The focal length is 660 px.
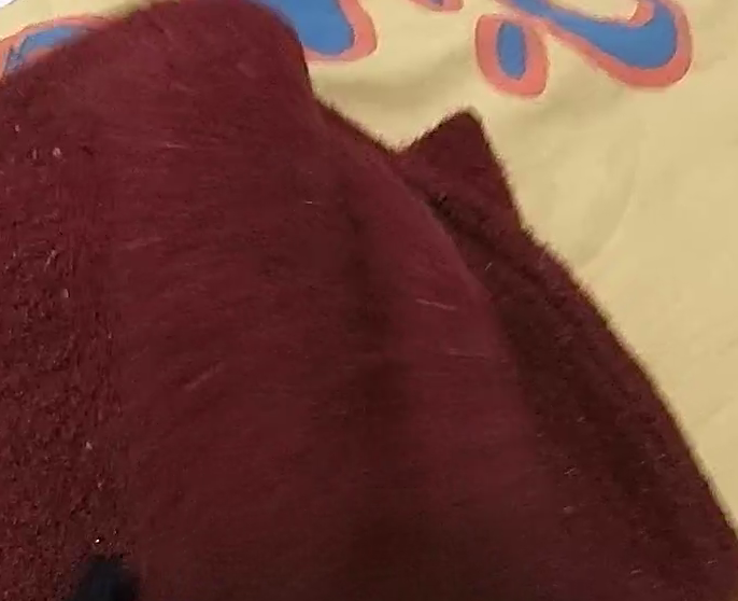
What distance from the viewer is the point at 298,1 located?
0.273m

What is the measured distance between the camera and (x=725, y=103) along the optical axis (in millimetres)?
289

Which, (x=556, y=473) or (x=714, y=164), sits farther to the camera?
(x=714, y=164)

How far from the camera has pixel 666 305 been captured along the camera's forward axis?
237 millimetres

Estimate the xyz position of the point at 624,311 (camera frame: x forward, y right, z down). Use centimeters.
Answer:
(23.3, 9.4, 0.2)

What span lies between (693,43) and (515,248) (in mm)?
218

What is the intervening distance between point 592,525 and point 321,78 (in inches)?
7.45

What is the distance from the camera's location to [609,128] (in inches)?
10.44

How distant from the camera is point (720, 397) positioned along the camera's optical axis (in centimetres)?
22.5

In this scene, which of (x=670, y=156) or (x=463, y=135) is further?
(x=670, y=156)

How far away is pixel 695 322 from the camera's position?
23.6 centimetres

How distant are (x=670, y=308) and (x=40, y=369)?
215 millimetres

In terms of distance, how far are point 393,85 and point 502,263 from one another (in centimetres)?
10.9

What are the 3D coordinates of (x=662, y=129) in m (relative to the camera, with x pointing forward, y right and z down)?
(0.272, 0.132, -0.079)

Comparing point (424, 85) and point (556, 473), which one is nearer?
point (556, 473)

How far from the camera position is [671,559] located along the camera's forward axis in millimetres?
163

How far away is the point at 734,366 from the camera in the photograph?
0.231 meters
